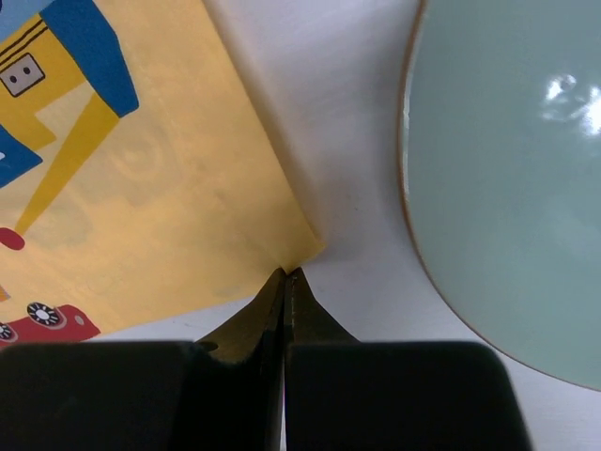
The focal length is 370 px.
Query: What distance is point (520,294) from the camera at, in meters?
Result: 0.135 m
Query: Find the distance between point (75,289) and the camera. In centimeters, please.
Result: 18.9 cm
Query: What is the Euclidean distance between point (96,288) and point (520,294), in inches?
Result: 7.6 in
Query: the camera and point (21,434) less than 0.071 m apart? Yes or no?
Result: Yes
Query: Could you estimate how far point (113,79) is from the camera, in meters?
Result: 0.124 m
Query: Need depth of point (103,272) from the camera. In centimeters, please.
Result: 17.9 cm
